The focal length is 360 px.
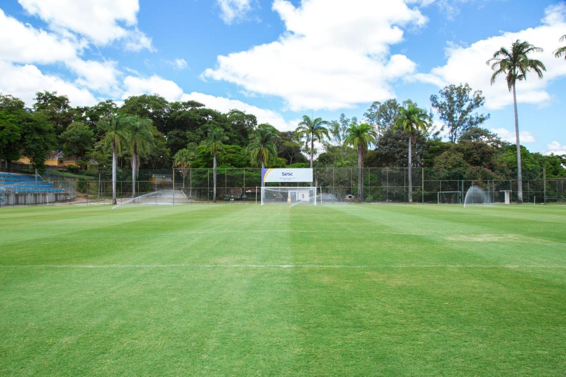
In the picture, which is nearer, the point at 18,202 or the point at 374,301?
the point at 374,301

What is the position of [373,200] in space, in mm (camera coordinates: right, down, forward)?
(10988, 1504, 43719)

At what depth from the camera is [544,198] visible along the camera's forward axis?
38.6 meters

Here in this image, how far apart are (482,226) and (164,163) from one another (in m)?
63.3

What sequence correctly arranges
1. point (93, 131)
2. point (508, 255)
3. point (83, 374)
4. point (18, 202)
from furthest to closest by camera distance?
point (93, 131) → point (18, 202) → point (508, 255) → point (83, 374)

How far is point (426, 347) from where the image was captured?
10.7ft

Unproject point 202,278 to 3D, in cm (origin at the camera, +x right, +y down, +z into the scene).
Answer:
(-132, 147, 586)

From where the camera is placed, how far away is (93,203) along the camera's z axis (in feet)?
137

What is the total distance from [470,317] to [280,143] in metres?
66.1

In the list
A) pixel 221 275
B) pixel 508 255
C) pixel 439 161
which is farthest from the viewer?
pixel 439 161

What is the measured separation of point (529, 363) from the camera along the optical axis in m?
2.99

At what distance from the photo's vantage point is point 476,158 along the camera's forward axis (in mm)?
47469

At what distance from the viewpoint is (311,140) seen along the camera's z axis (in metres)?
48.0

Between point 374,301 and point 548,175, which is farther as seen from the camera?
point 548,175

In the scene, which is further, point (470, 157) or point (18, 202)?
point (470, 157)

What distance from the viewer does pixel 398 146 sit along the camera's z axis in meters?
54.9

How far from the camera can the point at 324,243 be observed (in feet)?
31.4

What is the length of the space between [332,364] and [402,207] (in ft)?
98.7

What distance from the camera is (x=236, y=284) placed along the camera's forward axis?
5.51 m

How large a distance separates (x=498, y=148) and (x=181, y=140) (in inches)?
2264

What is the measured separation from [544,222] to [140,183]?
149ft

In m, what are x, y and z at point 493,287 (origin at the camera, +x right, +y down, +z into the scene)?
(3.08, 1.45, 5.27)

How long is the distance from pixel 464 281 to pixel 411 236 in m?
5.39
